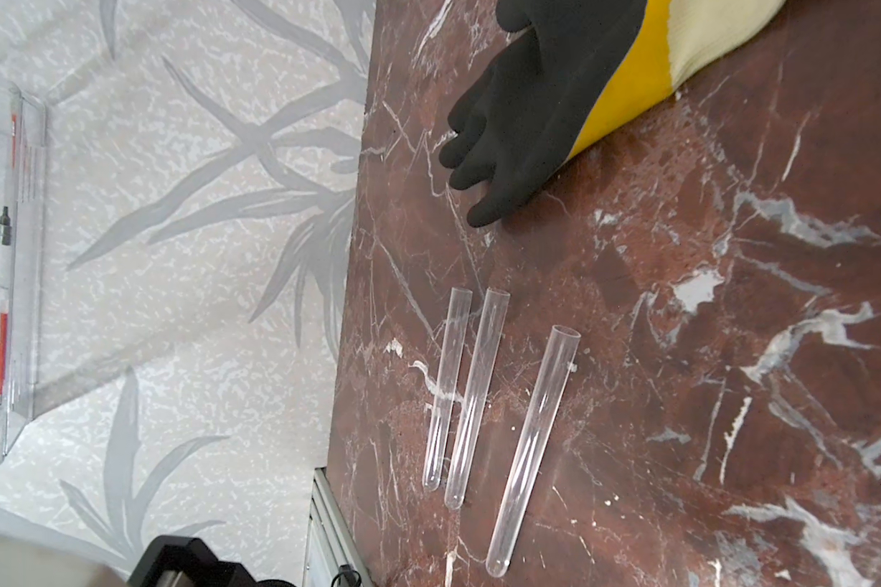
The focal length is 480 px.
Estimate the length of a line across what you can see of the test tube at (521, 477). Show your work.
Actual size ~ 15.5 cm
Edges: (492, 576), (567, 328)
Size in pixels = sqrt((567 - 492)**2 + (576 - 328)**2) = 259 px
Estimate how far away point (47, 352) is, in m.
0.570
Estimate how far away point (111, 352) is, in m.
0.601
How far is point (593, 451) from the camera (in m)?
0.237
